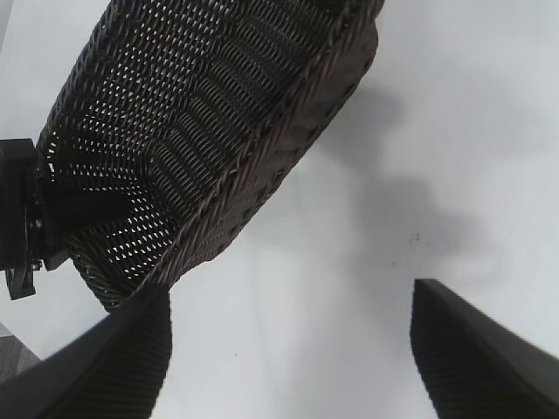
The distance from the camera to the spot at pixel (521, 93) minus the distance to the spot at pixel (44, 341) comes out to -245 mm.
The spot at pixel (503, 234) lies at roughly 261 mm from the camera.
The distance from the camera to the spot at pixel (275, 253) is 338 mm.
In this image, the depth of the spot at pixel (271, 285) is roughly 337 mm.
